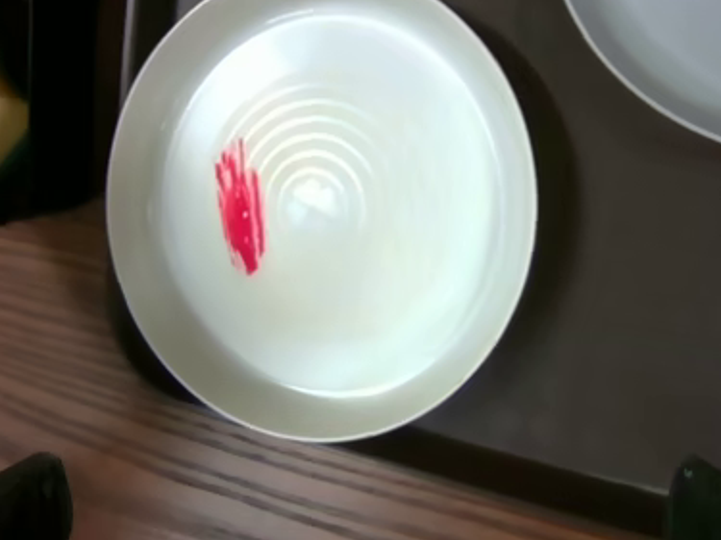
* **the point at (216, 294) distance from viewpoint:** 28.3 centimetres
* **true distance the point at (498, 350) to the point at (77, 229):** 21.8 centimetres
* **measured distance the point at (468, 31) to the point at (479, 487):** 17.3 centimetres
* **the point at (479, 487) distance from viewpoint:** 24.8 centimetres
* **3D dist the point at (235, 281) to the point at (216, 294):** 1.2 centimetres
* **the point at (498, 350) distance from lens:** 24.1 centimetres
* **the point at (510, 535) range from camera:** 24.8 centimetres
